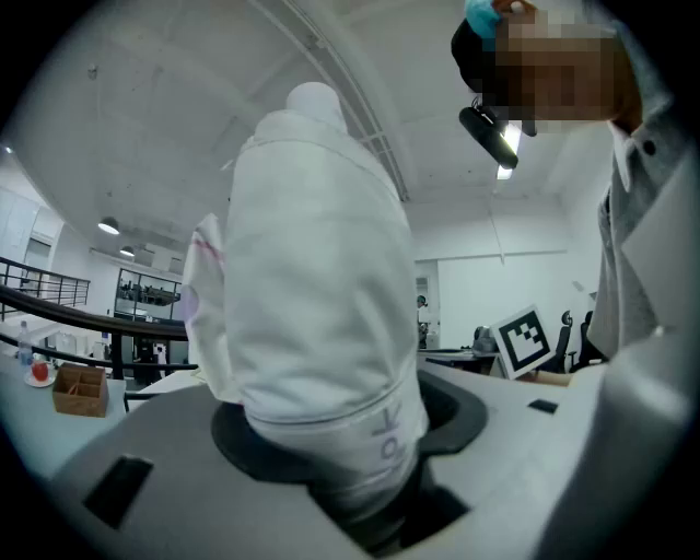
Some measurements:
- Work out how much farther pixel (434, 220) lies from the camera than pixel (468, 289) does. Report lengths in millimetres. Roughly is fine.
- 454 millimetres
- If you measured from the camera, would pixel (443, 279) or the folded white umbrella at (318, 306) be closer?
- the folded white umbrella at (318, 306)
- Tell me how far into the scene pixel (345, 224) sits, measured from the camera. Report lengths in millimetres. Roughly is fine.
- 62 millimetres
